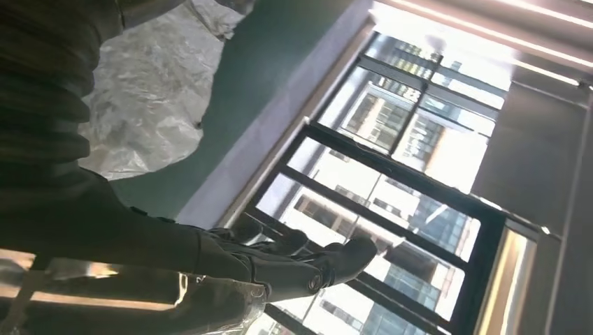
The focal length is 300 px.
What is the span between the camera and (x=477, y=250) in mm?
2703

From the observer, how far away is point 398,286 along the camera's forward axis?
2.613m

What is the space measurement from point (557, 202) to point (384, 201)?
163.5cm

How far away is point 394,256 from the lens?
274.1 centimetres

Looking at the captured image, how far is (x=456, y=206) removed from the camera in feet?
9.487

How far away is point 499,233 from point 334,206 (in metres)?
1.529

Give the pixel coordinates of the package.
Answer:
(147,91)

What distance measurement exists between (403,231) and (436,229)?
31.2 cm

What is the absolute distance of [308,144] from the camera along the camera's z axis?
3.219 metres

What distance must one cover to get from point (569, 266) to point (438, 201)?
1.089 m

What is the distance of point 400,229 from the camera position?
111.48 inches

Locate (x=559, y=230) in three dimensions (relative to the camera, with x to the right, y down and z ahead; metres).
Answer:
(2.435, 0.547, 2.746)

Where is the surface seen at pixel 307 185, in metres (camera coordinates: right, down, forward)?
(0.119, 0.139, 3.032)

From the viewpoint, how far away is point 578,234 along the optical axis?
2576mm

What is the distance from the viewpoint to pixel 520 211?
2834 millimetres
